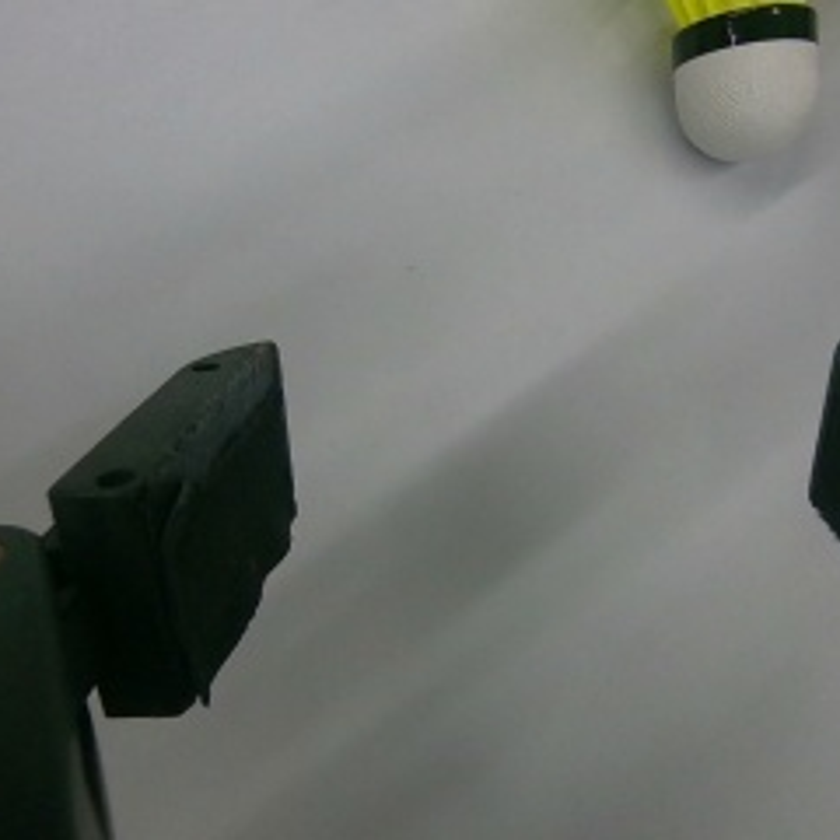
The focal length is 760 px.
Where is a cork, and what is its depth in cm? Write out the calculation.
Location: (740, 78)
Endpoints: (673, 82), (817, 82)
Apparent span = 817 - 673 = 144 px
Real span ≈ 2.6 cm
Distance from the camera = focal length * real span / apparent span = 760 * 2.6 / 144 = 13.7 cm
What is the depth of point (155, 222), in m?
0.143
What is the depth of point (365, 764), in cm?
13.3
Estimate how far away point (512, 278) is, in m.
0.149
